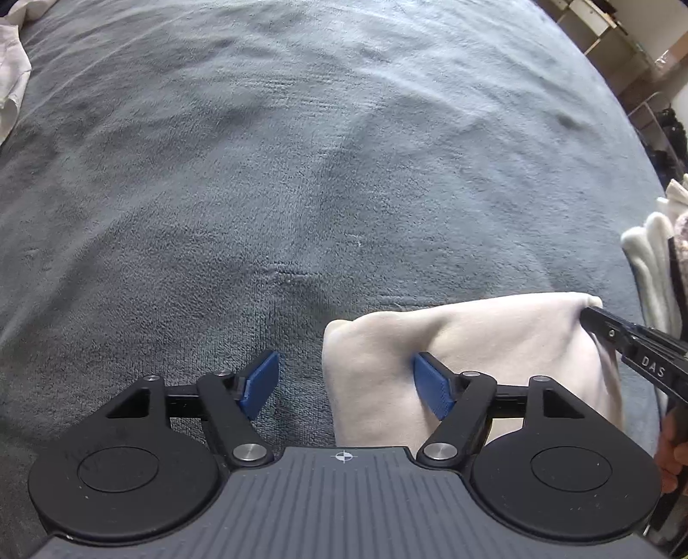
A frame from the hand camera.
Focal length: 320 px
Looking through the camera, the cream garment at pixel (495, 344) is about 166 millimetres away.
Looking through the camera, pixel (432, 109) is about 246 millimetres away.
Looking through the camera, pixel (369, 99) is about 230 millimetres away.
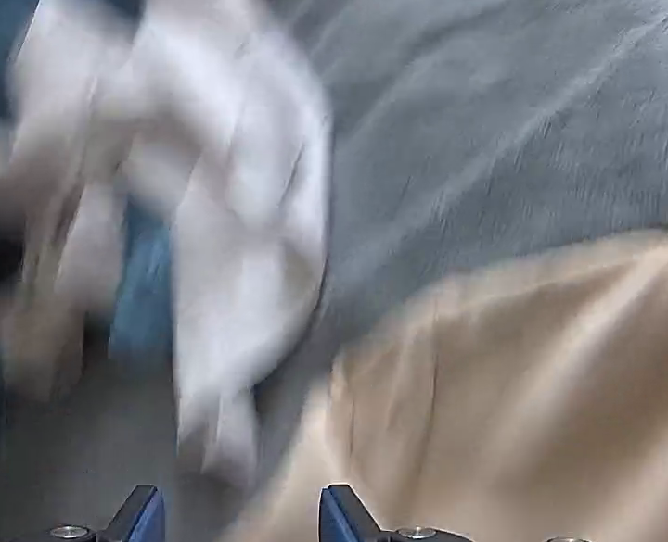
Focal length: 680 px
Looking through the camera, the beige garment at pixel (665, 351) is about 191 millimetres away.
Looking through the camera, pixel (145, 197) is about 453 millimetres away.
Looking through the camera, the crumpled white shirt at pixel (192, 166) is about 440 millimetres away.
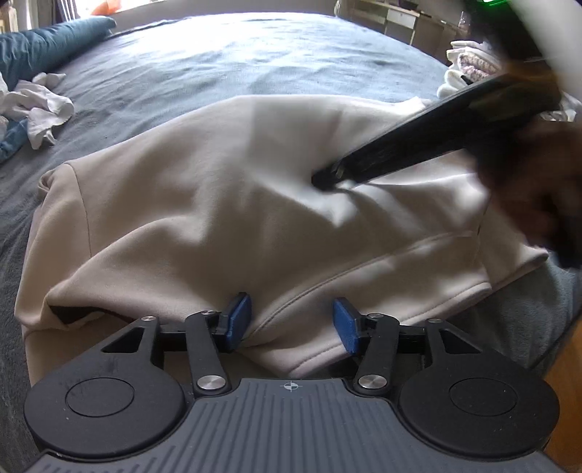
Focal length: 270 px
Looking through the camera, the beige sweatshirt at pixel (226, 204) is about 150 millimetres away.
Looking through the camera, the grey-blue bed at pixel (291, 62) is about 449 millimetres away.
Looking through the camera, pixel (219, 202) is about 150 millimetres away.
